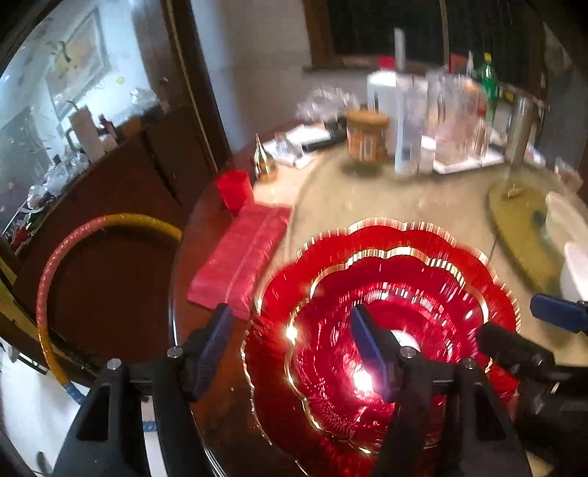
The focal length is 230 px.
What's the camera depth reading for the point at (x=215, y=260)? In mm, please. The camera depth at the point at (x=215, y=260) is 266 millimetres.
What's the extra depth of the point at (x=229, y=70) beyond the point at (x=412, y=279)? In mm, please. Measured from the camera, the point at (x=229, y=70) sits behind the point at (x=412, y=279) by 1059 millimetres.
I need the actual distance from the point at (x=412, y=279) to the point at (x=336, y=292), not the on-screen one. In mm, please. The vector from the point at (x=412, y=279) to the point at (x=336, y=292) has a length of 67 millimetres.
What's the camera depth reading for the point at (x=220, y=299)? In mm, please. Seen from the camera, the point at (x=220, y=299) lies at a depth of 237 millimetres.
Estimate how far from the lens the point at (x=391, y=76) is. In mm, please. From the lens, the point at (x=391, y=76) is about 268 millimetres away.
